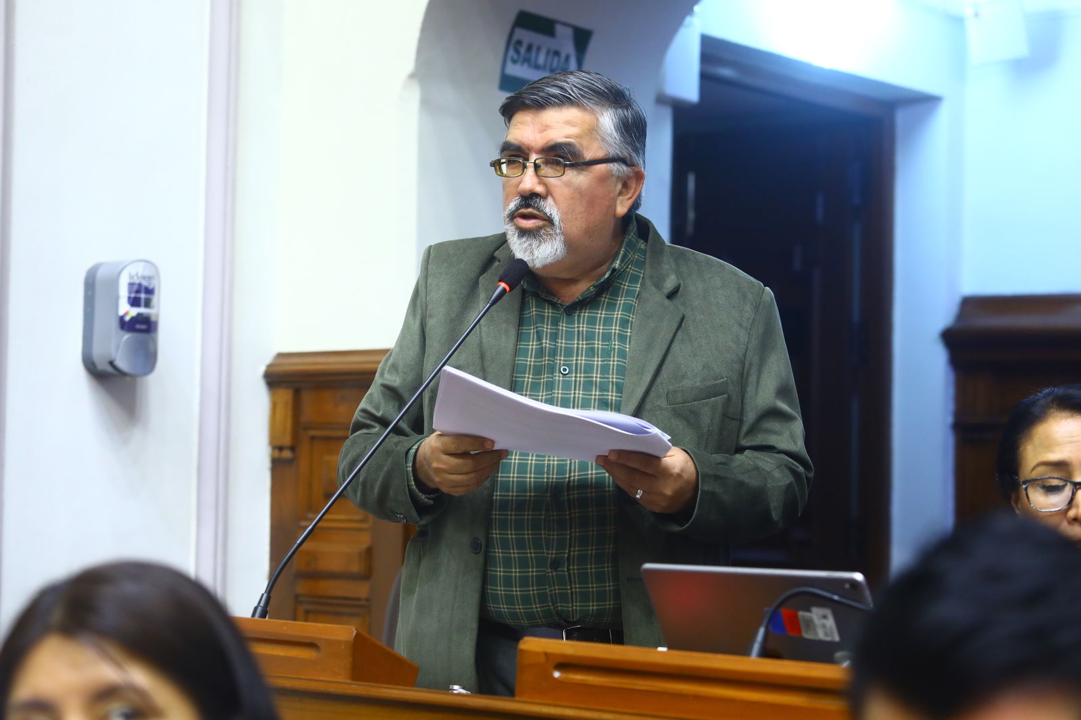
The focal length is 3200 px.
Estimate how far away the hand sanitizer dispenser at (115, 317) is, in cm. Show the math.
Edge pixels: (122, 260), (119, 376)
Physical size ≈ 20.3 cm
Size in pixels = √((122 - 119)² + (376 - 260)²) = 116 px
Depth = focal length × physical size / size in pixels = 3200 × 20.3 / 116 = 560.0 cm
